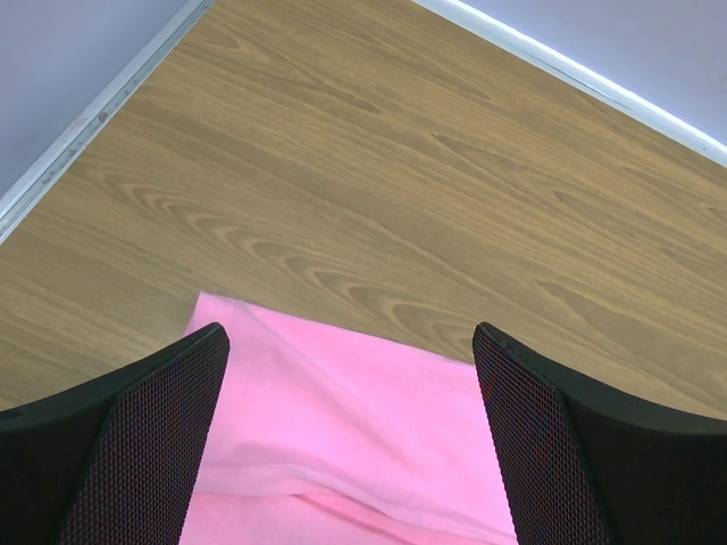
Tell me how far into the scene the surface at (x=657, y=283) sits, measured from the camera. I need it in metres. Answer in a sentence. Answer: Along the camera's viewing axis, the surface at (x=657, y=283) is 0.396 metres out.
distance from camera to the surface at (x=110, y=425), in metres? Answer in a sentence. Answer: From where the picture was taken, the surface at (x=110, y=425) is about 0.083 metres away.
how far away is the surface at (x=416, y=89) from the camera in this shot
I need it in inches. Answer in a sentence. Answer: From where the picture was taken, the surface at (x=416, y=89) is about 16.2 inches away.
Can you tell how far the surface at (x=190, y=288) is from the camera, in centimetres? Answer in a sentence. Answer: The surface at (x=190, y=288) appears at a camera distance of 30.5 centimetres.
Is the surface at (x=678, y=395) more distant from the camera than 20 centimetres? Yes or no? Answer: Yes
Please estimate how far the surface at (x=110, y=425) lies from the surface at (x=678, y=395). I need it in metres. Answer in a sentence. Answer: The actual distance between the surface at (x=110, y=425) and the surface at (x=678, y=395) is close to 0.418 metres.
